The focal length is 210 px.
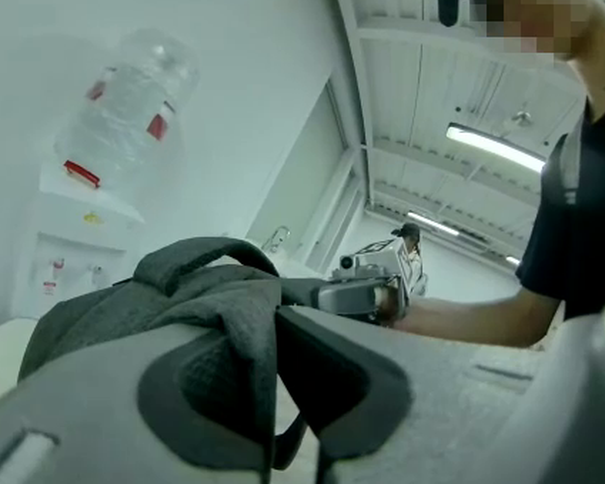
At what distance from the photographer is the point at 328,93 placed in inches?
79.81

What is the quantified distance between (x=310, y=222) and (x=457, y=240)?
12.858 ft

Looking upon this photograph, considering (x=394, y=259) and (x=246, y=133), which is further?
(x=246, y=133)

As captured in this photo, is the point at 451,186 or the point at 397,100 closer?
the point at 397,100

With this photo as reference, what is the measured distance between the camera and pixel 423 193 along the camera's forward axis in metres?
4.168

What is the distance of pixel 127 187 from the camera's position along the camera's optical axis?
491 mm

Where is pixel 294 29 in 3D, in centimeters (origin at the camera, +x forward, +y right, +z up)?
(97.5, -0.1, 133.8)

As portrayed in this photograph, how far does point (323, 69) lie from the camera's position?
4.758ft

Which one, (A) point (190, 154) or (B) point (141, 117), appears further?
(A) point (190, 154)

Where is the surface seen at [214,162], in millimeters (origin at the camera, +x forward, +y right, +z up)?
(998, -452, 410)

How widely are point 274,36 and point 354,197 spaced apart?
367.9 cm

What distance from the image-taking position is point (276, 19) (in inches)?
32.40

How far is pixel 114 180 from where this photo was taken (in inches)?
16.75

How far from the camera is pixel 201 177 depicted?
976 millimetres

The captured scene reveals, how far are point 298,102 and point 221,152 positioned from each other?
79.0 centimetres

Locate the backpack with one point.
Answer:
[140, 301]

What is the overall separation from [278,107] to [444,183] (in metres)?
3.415

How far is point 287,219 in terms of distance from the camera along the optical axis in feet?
8.025
